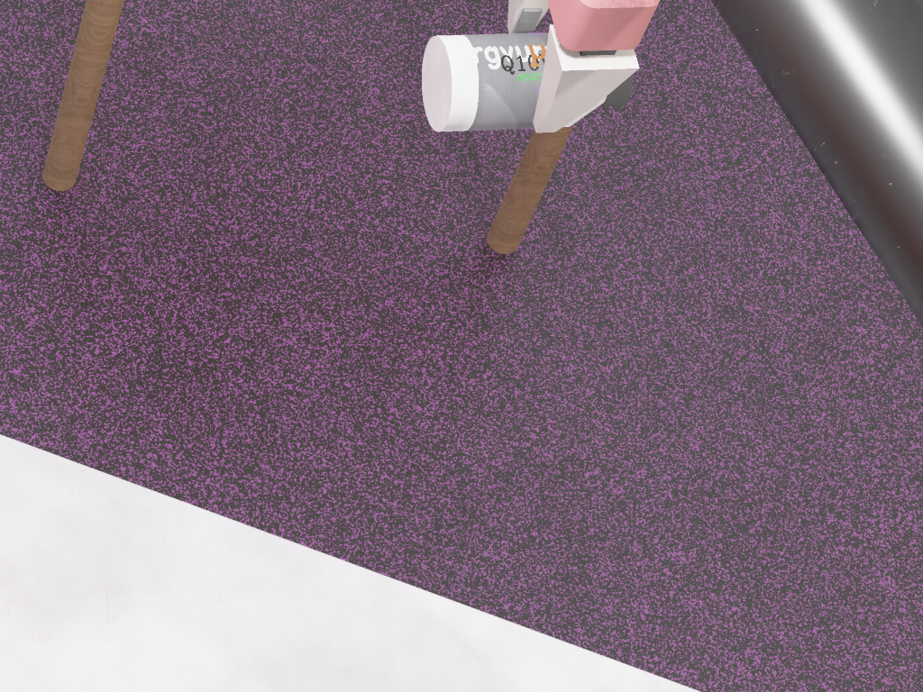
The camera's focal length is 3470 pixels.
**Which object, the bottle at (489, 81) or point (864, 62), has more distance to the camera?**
the bottle at (489, 81)

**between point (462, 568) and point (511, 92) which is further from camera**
point (462, 568)

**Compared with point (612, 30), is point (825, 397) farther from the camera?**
yes

